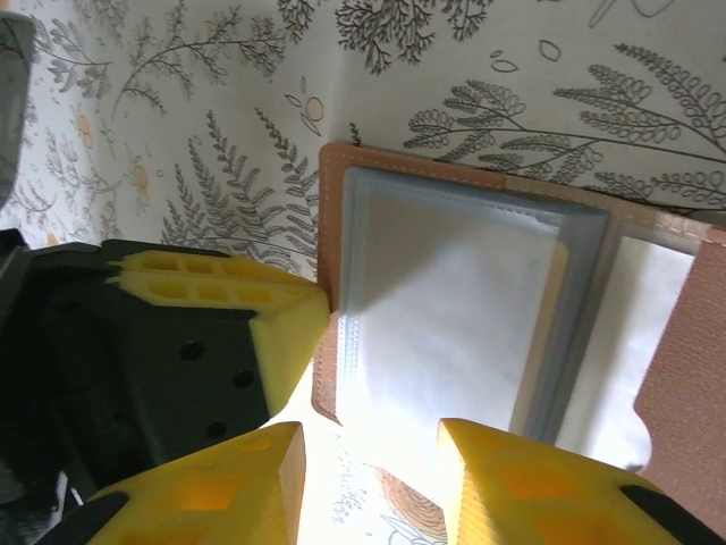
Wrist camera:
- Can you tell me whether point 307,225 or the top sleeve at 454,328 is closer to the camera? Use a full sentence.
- Between point 307,225 and the top sleeve at 454,328, the one closer to the camera is the top sleeve at 454,328.
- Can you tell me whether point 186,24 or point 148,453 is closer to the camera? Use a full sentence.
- Between point 186,24 and point 148,453, the one closer to the camera is point 148,453.
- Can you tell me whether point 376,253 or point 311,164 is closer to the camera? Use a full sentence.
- Between point 376,253 and point 311,164, the one closer to the camera is point 376,253.
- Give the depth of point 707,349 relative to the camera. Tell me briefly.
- The distance between the lens and point 707,349 is 8 cm.
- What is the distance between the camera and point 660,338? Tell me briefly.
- The range from the camera to point 660,338 is 9 cm.
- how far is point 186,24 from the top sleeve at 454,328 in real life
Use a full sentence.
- The 3D distance between the top sleeve at 454,328 and point 186,24 comes to 15 cm.
